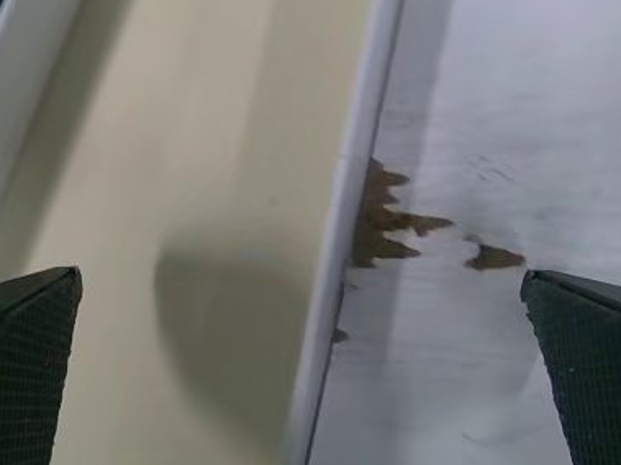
Operator: What's the range from the camera to the spot at pixel 497,397? A rough figure will do.
Robot: roughly 5 inches
Operator: In this image, is the spot at pixel 403,315 over 7 inches away from the camera?
Robot: no
Operator: Report the point-to-point distance between the spot at pixel 277,226 and the spot at pixel 403,315. A rough figure will do.
Robot: roughly 1 inch
Operator: From the spot at pixel 497,397, how far is the spot at pixel 202,28? A rough figure will do.
Robot: roughly 4 inches
Operator: the camera and the spot at pixel 202,28 more than 6.9 inches apart?
Robot: no
Operator: Depth to the spot at pixel 277,226, please. A rough figure will do.
Robot: roughly 5 inches
